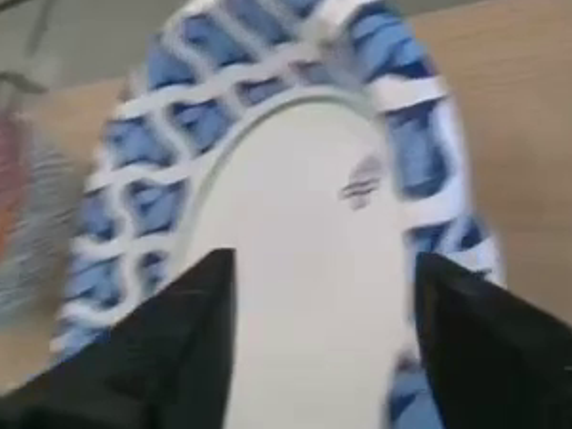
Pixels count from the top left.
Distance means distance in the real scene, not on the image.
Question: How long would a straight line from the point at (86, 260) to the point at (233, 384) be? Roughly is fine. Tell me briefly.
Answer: Somewhere around 75 mm.

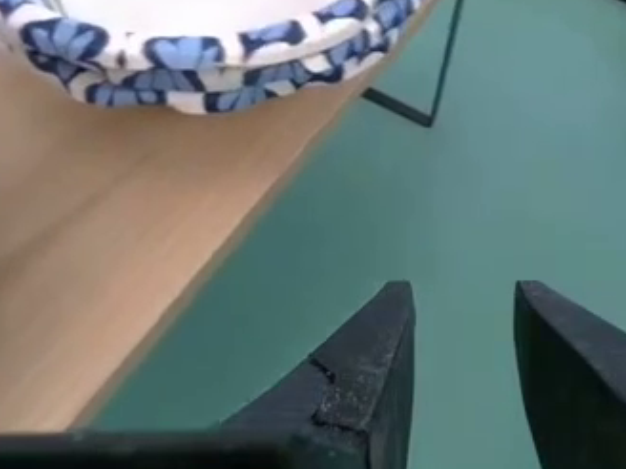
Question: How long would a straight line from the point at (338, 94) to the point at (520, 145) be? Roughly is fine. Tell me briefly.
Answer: Somewhere around 235 mm.

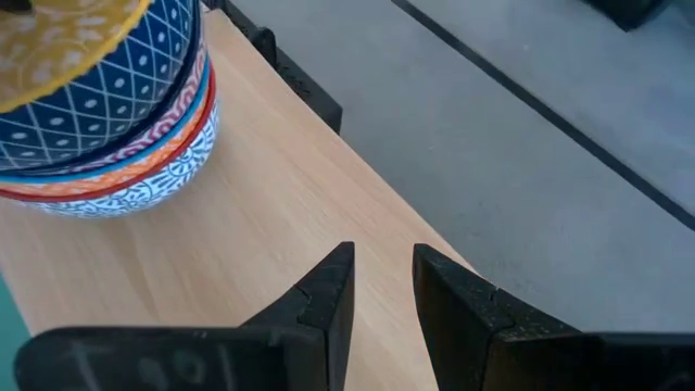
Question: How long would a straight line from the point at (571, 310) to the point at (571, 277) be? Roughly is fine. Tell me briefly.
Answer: Somewhere around 110 mm.

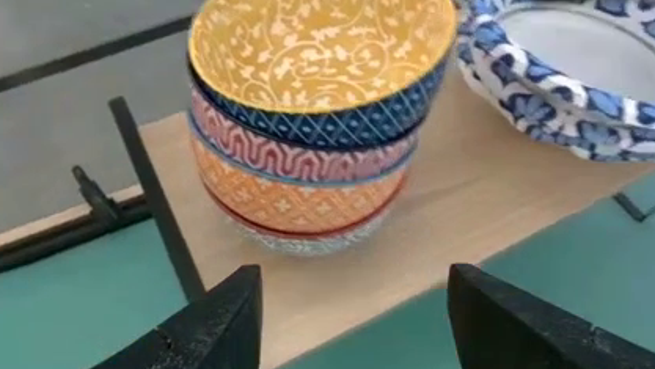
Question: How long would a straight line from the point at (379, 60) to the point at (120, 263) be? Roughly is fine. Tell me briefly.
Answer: Somewhere around 334 mm.

